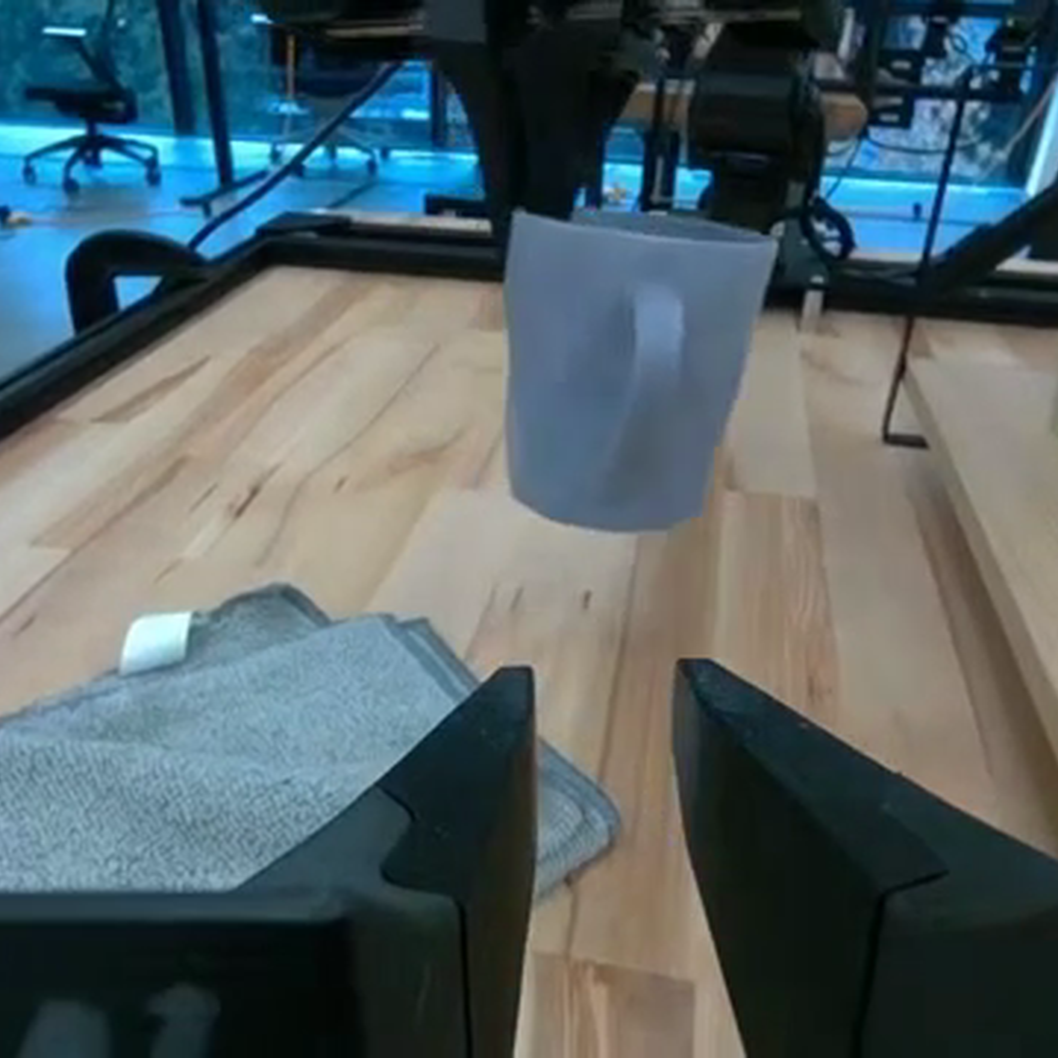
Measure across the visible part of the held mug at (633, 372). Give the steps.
True size ~ 7.3 cm
Endpoints: (513, 367), (739, 378)
Size in the image = sqrt((739 - 513)**2 + (378 - 367)**2) = 226 px
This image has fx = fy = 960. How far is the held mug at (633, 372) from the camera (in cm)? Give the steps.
Depth = focal length * true size / size in the image = 960 * 7.3 / 226 = 31.0 cm
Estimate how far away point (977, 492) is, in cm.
36.4
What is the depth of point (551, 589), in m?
0.383
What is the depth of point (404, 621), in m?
0.351
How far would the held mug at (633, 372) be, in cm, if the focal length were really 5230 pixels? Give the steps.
Depth = focal length * true size / size in the image = 5230 * 7.3 / 226 = 168.9 cm
